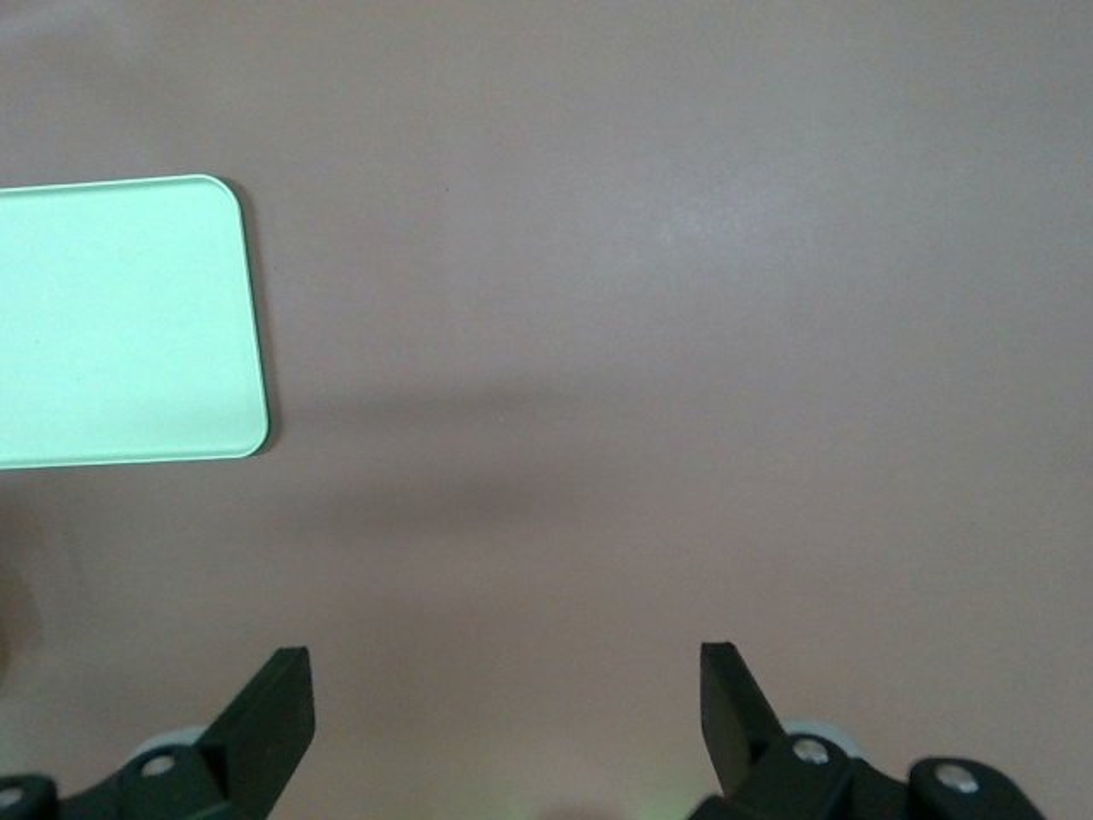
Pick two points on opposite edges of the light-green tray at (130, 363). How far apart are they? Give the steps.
Real size ≈ 27.2 cm
Opposite edges: (121, 181), (135, 462)
Size in pixels = √((135 - 121)² + (462 - 181)²) = 281 px
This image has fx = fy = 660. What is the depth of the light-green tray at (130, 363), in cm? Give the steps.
Depth = focal length × real size / size in pixels = 660 × 27.2 / 281 = 63.9 cm
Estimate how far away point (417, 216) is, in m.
0.604
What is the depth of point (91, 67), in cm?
59.8
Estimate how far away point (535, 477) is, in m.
0.641
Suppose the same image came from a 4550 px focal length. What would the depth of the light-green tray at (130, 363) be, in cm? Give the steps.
Depth = focal length × real size / size in pixels = 4550 × 27.2 / 281 = 440.4 cm
